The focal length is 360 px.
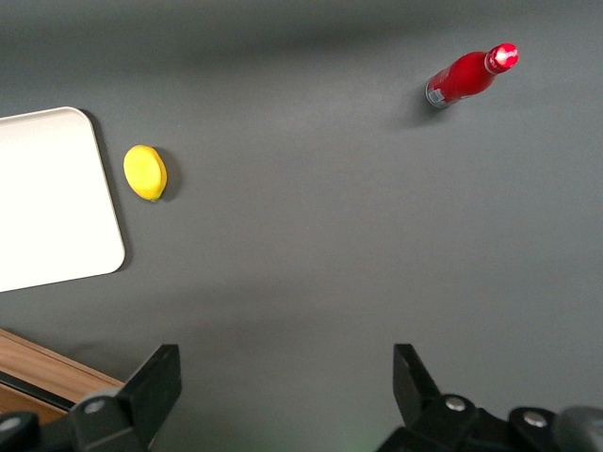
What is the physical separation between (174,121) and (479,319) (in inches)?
24.29

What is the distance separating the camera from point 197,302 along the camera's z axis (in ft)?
2.04

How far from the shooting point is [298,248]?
2.005ft

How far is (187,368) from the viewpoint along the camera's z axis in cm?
64.1

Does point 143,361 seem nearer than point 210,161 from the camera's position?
No

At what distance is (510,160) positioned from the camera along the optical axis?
23.54 inches

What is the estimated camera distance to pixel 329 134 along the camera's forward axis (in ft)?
1.91

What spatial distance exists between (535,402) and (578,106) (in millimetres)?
532

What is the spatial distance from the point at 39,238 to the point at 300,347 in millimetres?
474

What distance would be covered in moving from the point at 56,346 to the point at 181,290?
24.5cm

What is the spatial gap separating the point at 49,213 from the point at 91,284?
0.443 ft

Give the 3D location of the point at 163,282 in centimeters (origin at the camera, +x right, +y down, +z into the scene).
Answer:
(-24.2, 9.5, 61.4)

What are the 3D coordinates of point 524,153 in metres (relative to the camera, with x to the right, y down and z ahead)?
(0.362, -0.122, 0.597)

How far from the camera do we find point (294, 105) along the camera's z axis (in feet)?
1.89

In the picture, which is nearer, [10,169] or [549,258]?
[10,169]

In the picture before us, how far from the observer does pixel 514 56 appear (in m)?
0.40

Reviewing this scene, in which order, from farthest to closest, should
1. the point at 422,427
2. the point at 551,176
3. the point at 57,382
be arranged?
the point at 551,176 → the point at 57,382 → the point at 422,427

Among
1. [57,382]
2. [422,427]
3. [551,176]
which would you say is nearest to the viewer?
[422,427]

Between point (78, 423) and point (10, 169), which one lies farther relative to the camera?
point (10, 169)

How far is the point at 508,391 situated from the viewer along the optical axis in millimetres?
666

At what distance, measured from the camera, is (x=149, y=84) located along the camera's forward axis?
0.56 meters

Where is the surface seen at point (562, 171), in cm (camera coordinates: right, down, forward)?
(43.1, -9.2, 60.4)

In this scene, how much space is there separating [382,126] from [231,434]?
610mm
